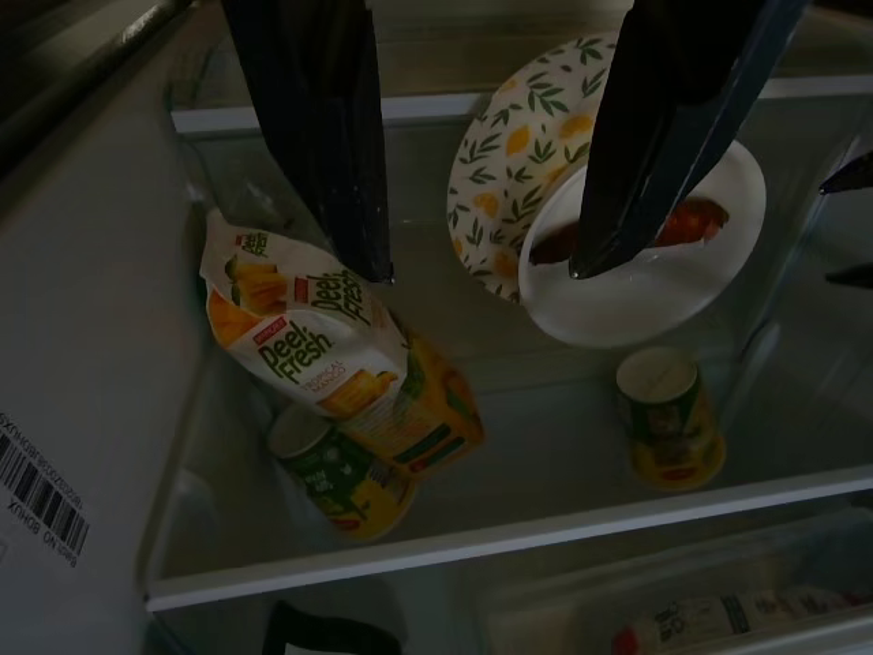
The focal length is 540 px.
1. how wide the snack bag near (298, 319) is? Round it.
about 2 inches
